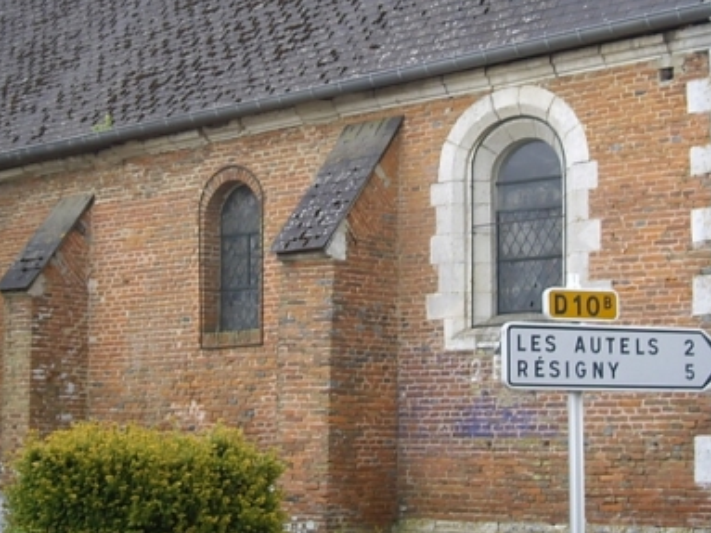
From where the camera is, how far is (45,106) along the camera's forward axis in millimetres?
19045

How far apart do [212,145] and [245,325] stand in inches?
81.2

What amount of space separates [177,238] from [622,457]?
6.25 m

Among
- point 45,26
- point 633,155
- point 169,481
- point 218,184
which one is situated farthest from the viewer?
point 45,26

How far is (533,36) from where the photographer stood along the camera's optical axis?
553 inches

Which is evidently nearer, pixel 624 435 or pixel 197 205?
pixel 624 435

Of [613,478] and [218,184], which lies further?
[218,184]

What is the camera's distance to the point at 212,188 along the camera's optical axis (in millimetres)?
16937

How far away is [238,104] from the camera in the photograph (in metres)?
16.2

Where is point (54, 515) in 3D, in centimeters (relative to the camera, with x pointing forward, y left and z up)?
(1123, 221, -182)

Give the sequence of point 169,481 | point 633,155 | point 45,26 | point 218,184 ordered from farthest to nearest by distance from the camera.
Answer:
point 45,26 → point 218,184 → point 633,155 → point 169,481

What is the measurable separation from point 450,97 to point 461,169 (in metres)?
0.75

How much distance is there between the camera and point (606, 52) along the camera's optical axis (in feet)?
45.0

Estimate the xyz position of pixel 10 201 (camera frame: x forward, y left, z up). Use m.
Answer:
(19.31, 4.42, 0.83)

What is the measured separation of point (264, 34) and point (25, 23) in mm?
5579

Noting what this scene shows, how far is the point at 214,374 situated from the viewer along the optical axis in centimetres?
1665

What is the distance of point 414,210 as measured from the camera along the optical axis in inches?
595

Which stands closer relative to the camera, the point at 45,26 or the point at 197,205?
the point at 197,205

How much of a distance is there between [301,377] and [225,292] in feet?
9.29

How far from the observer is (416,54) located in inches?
592

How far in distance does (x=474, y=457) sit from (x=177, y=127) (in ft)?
17.2

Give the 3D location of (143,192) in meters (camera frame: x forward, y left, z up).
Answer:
(17.65, 2.48, 0.87)

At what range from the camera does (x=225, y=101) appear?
54.1 feet
